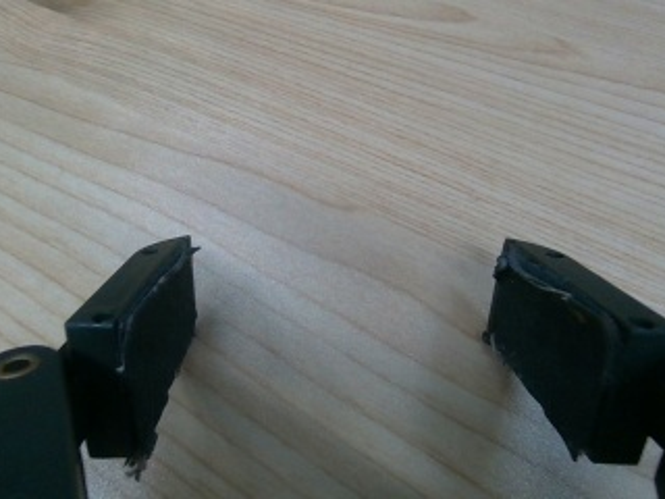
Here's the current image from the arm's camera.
What depth would a depth sensor at the camera report for pixel 379,231?
approximately 119 millimeters

depth of pixel 215,391
approximately 97 millimeters

Seen from the camera, which is farther off, pixel 636,354 or pixel 493,21?
pixel 493,21

